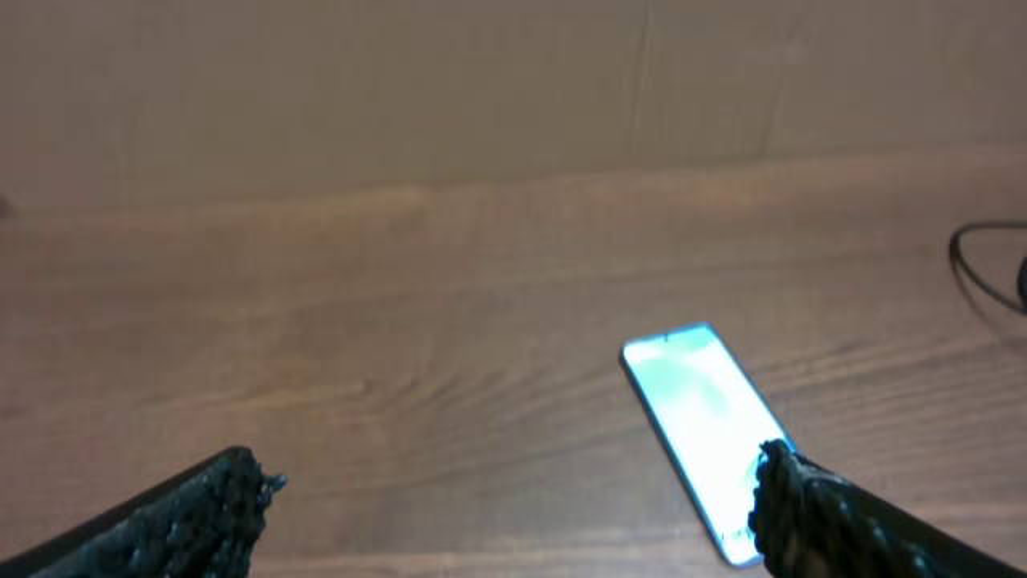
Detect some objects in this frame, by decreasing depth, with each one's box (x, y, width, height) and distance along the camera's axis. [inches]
- black cable: [948, 222, 79, 94], 17.4 in
- white smartphone: [623, 323, 171, 244], 13.3 in

